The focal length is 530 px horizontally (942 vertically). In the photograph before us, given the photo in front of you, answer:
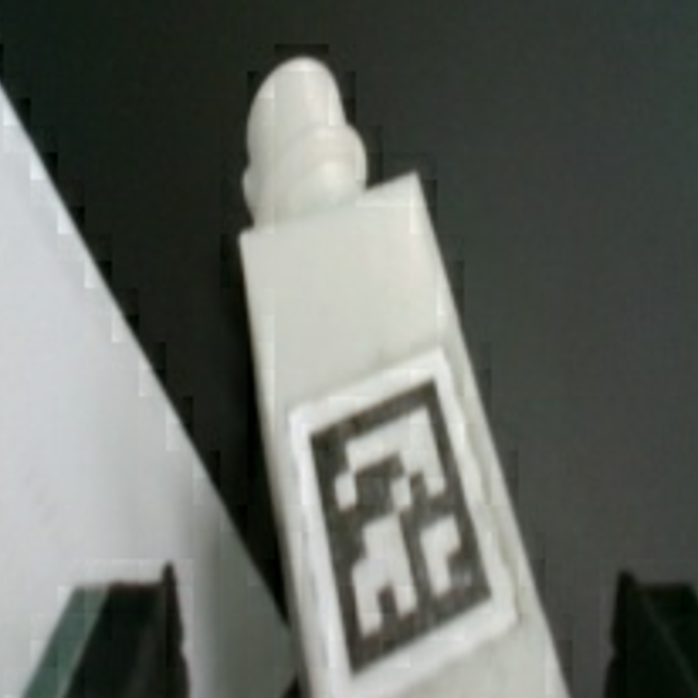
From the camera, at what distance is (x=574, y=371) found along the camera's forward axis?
4.63 inches

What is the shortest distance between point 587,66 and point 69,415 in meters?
0.138

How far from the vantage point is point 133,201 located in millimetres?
124

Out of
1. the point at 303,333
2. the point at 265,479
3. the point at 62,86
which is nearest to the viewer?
the point at 303,333

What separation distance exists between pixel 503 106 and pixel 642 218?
0.038 metres

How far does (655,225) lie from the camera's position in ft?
0.433

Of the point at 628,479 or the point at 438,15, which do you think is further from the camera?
the point at 438,15

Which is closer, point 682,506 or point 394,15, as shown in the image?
point 682,506

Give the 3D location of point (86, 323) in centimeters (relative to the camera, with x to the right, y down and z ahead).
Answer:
(-5.5, -0.3, 11.4)

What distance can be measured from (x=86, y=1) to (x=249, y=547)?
0.098 m

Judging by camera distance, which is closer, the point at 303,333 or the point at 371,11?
the point at 303,333

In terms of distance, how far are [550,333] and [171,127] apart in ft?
0.309

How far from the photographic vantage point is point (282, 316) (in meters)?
0.081

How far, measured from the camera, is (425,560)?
0.071 meters

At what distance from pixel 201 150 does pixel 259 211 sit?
36 millimetres

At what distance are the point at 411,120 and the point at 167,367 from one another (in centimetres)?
6.9

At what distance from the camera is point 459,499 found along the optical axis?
74 mm

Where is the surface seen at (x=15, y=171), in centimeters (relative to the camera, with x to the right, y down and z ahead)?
(-7.6, -2.3, 12.5)

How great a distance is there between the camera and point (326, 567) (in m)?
0.070

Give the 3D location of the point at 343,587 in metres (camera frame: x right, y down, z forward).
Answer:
(-0.001, 0.017, 0.069)

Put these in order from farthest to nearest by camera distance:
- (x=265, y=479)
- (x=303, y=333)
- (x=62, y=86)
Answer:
(x=62, y=86) → (x=265, y=479) → (x=303, y=333)

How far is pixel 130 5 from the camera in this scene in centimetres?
14.4

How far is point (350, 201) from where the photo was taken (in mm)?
89
